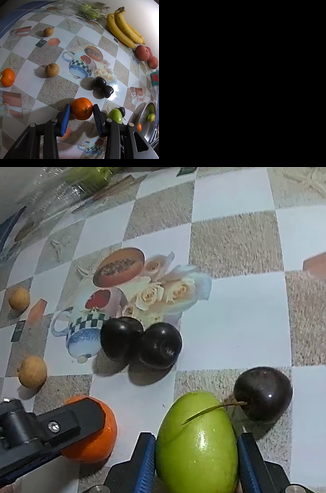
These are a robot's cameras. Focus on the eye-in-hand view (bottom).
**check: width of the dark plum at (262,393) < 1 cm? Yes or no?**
no

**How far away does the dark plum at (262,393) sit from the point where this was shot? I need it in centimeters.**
12.0

